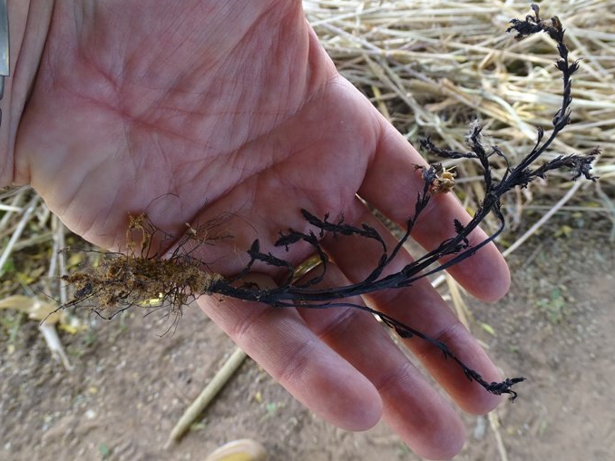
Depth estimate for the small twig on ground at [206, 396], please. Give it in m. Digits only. 0.714
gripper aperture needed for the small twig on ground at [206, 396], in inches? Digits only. 0.4
